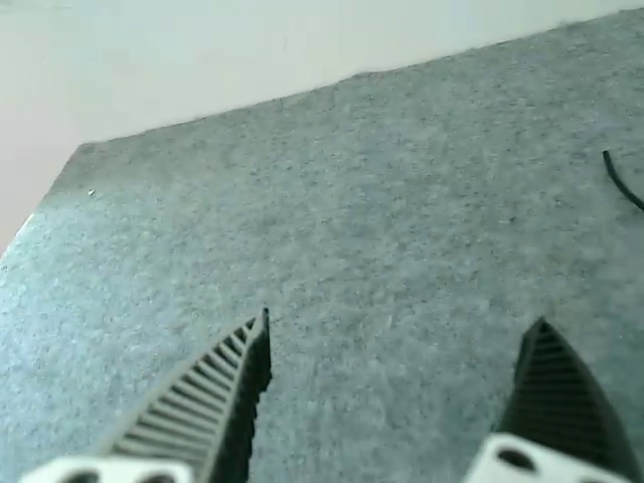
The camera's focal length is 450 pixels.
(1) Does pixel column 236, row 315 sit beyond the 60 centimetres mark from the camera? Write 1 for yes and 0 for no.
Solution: 0
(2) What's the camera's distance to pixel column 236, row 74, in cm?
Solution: 48.2 centimetres
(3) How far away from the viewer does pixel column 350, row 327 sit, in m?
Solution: 0.277 metres
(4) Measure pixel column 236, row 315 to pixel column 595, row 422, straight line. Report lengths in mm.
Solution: 251 millimetres
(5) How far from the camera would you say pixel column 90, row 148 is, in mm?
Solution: 552 millimetres
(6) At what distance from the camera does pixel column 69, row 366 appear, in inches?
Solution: 13.2 inches
